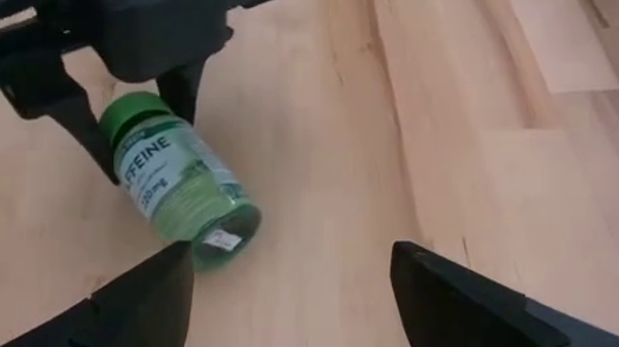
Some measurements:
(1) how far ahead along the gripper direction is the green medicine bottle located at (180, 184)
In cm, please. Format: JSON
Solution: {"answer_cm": 10}
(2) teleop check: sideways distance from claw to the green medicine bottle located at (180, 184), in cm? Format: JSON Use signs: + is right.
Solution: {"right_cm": -5}
